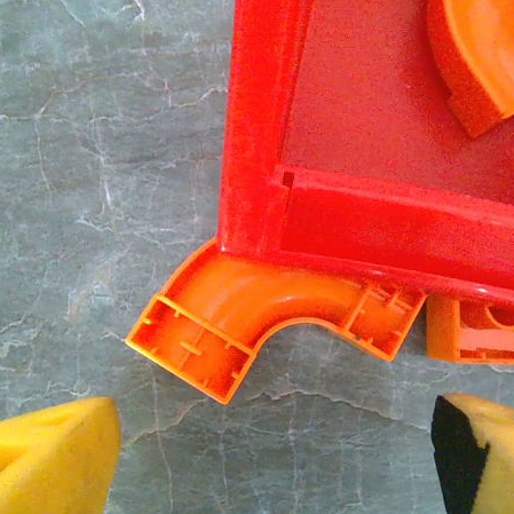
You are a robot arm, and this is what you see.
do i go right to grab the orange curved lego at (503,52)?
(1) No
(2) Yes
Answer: (2) Yes
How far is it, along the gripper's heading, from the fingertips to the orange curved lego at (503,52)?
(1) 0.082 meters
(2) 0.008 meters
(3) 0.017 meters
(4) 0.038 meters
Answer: (1) 0.082 meters
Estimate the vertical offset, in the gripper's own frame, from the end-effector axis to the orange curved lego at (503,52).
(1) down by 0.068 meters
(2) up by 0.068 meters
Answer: (2) up by 0.068 meters
